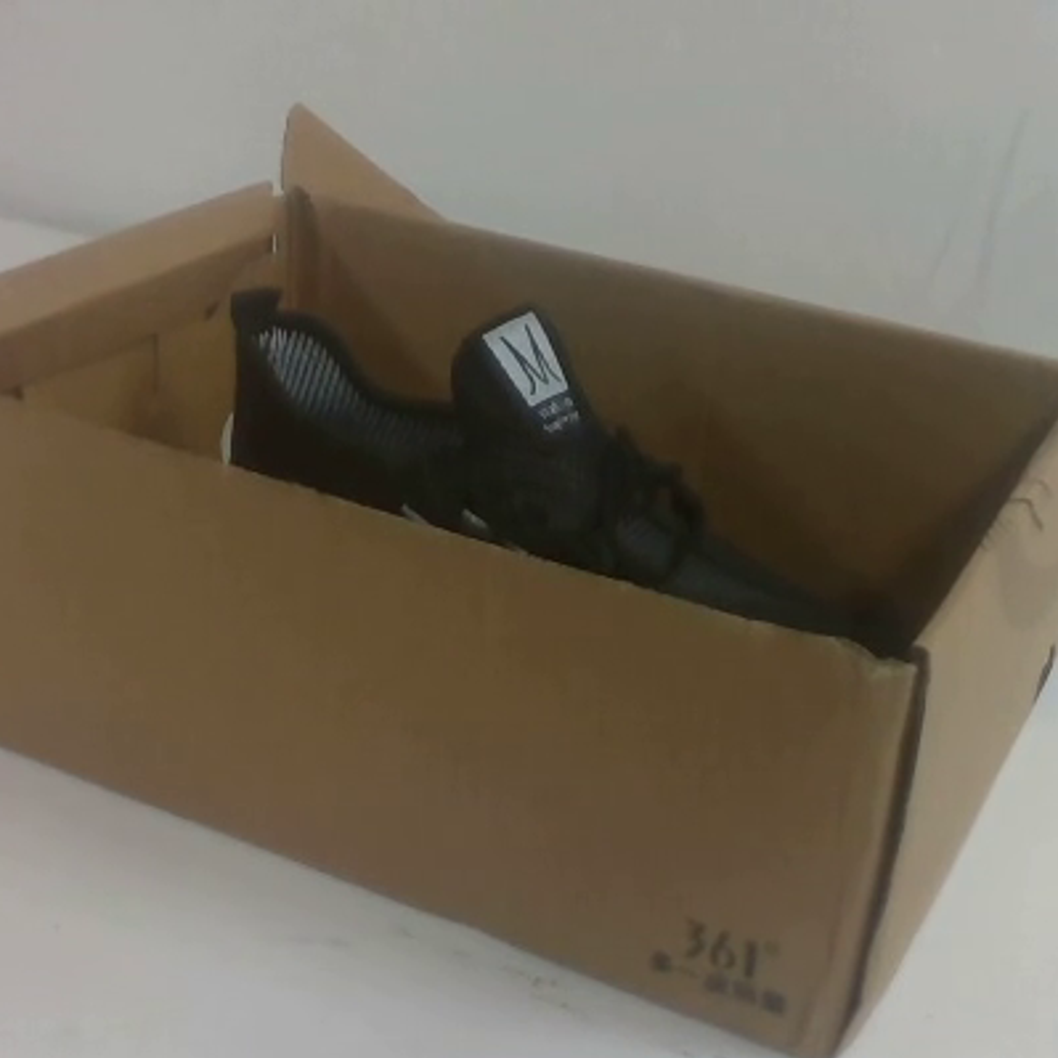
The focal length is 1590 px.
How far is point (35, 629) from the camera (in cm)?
46.0
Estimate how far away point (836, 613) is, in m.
0.53
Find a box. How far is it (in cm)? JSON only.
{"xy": [704, 807], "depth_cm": 37.4}
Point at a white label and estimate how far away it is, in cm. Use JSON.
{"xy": [521, 346], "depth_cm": 50.5}
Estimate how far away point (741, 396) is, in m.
0.55
